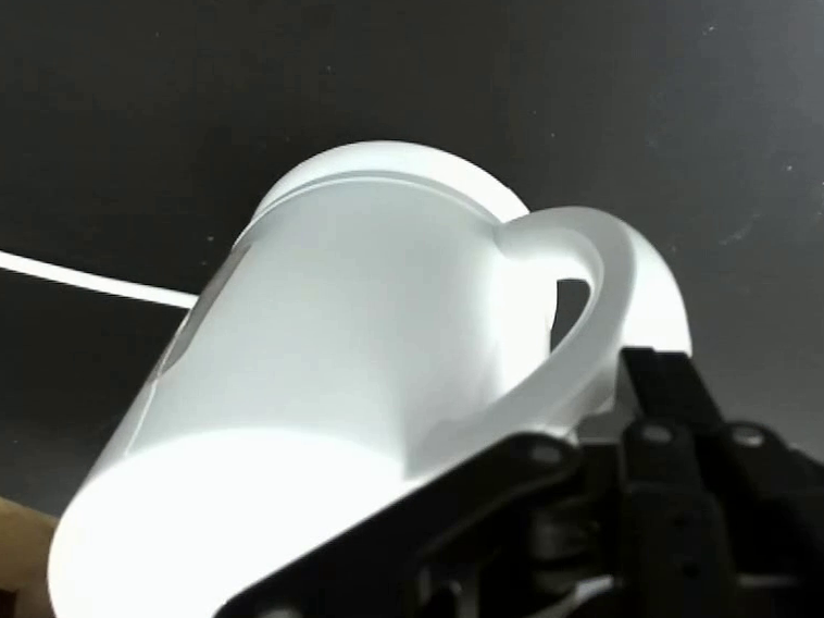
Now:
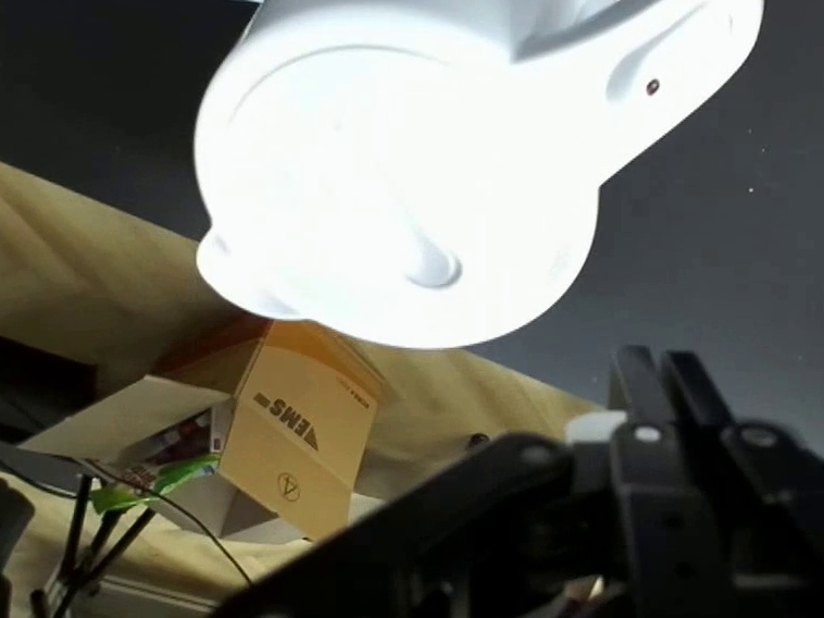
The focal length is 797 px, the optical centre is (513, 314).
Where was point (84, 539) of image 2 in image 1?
out of view
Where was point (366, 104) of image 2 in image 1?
[234, 524]
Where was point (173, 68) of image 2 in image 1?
[78, 363]
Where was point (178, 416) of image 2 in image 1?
out of view
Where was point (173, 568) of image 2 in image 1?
out of view
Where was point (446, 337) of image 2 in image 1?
out of view
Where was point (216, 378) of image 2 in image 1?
hidden
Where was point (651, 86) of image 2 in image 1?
hidden
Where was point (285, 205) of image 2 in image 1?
out of view
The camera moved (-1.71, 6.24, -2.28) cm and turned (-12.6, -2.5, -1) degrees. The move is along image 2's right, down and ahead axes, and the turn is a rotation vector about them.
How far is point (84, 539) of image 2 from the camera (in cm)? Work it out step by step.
Match in image 1: out of view, so can't triangulate
Depth ~ 189.0 cm
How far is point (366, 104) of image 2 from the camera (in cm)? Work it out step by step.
Match in image 1: (234, 524)
Lens distortion: small
With the camera's turn undone = (234, 524) rotated by (12.6, 2.5, 1) degrees = (279, 338)
Disparity in y = 338 - 104 = 234 px
Pixels from centre = 338 - 314 = 24 px
Depth = (focal length * move down - pixels from centre * move ahead) / disparity = (797 * 6.24 - 24 * (-2.28)) / 234 = (4973.28 - (-54.72)) / 234 = 5028 / 234 = 21.5 cm
